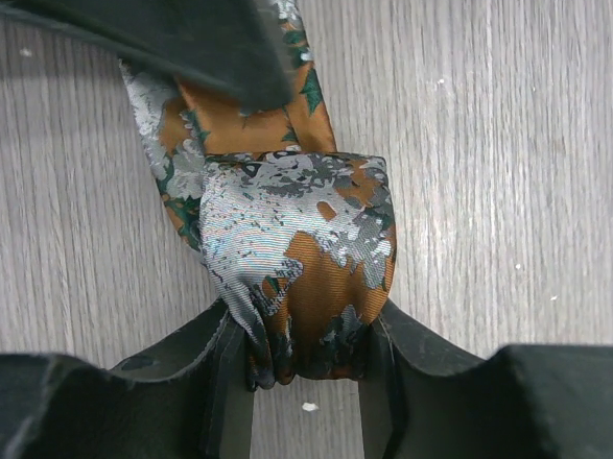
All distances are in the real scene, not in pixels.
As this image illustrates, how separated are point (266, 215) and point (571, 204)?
0.122 metres

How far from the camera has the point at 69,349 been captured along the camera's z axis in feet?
0.522

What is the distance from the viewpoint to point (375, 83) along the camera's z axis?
0.154 meters

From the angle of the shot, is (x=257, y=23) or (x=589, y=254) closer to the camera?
(x=257, y=23)

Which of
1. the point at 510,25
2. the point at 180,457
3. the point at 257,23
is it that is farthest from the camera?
the point at 510,25

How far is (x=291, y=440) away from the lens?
15.7 cm

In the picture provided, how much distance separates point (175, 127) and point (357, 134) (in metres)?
0.066

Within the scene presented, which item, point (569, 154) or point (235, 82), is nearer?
point (235, 82)

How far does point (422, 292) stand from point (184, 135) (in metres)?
0.105

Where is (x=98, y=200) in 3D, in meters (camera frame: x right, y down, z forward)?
(-0.079, -0.011, 0.157)

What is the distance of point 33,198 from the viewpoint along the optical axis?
0.519 feet

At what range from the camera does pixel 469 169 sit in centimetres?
15.3

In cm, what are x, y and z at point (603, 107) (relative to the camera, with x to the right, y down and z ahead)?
(11.2, -4.6, 15.1)

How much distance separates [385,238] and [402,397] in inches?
1.63

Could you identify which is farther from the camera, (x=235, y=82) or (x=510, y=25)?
(x=510, y=25)

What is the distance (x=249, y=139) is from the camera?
0.455 ft

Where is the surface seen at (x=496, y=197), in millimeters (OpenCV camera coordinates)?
(72, -12, 153)

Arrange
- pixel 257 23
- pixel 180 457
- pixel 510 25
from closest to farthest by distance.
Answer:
pixel 180 457
pixel 257 23
pixel 510 25

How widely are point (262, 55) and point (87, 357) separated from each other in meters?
0.130

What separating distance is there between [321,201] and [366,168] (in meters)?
0.018

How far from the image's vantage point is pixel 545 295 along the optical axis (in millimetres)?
153

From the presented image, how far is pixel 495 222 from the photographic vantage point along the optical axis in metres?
0.153

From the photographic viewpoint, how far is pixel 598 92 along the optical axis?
0.496 feet
